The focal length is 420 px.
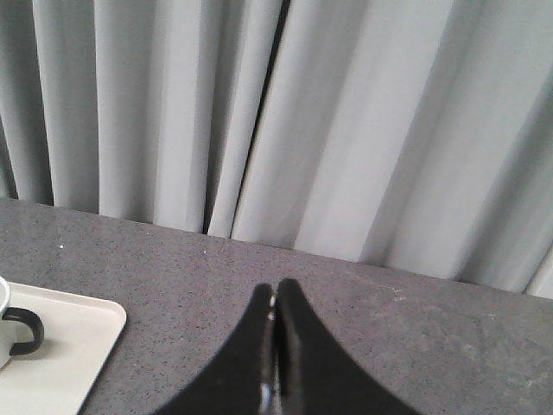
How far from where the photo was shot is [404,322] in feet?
2.157

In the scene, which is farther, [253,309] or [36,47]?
[36,47]

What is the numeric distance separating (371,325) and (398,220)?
20.9 cm

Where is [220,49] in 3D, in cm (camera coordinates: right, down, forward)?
(-7.7, -21.6, 62.5)

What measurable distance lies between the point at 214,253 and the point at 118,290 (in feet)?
0.552

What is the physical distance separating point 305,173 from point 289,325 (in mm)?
646

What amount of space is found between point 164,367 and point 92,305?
0.452 feet

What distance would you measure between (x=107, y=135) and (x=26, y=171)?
18.7 centimetres

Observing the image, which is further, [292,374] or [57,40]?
[57,40]

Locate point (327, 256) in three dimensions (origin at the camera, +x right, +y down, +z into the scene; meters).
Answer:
(0.101, 0.109, 0.790)

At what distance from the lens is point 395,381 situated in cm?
56.2

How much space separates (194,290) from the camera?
0.642 m

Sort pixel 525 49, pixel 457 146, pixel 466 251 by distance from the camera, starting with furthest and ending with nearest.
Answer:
pixel 466 251 > pixel 457 146 > pixel 525 49

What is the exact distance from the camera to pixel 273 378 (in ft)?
0.262

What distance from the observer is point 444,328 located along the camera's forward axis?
0.659 m

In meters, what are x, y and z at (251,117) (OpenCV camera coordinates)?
(-0.033, -0.122, 0.647)

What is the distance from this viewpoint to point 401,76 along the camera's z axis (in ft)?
1.989

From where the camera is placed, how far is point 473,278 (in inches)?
31.57

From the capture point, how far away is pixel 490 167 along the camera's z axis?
2.188 feet

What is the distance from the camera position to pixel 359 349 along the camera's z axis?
1.960 feet

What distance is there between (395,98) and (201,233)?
15.98 inches

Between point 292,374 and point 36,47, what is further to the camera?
point 36,47

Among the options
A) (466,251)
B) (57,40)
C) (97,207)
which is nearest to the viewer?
(57,40)
